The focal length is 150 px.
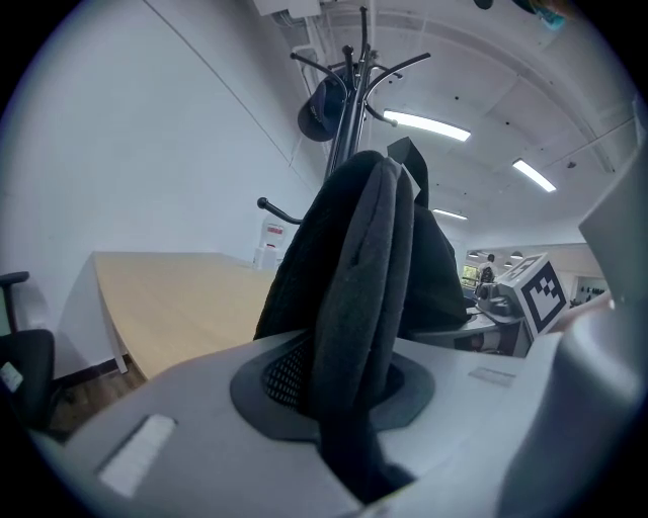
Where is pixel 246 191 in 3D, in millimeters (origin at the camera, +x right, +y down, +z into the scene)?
(-814, -669, 1391)

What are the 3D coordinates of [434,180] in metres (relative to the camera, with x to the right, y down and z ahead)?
(3.132, -2.203, 3.580)

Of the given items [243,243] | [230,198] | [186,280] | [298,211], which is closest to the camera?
[186,280]

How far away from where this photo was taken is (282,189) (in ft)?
6.68

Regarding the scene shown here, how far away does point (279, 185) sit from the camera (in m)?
1.95

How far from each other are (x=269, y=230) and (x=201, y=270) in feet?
4.03

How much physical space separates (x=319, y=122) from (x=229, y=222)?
1.31m

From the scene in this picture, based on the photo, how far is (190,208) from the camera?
867 millimetres

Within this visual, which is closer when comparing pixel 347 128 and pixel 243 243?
pixel 347 128

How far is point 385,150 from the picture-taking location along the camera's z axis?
3.03 meters

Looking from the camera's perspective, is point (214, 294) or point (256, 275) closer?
point (214, 294)

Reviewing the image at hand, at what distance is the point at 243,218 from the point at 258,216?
26.3cm

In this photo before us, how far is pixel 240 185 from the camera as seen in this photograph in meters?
1.28

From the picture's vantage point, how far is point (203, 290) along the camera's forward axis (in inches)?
18.10

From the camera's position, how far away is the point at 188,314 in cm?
30.8

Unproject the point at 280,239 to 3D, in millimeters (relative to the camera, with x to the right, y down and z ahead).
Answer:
(-564, -221, 1858)

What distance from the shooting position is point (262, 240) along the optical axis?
6.004ft

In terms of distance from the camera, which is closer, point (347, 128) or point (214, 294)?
point (347, 128)

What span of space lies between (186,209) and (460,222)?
20.343ft

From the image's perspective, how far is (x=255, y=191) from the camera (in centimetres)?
152.5

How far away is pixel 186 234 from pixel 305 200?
7.540 ft

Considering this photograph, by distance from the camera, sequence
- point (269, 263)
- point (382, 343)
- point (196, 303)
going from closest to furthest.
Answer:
point (382, 343), point (196, 303), point (269, 263)

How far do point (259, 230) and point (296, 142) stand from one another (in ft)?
4.91
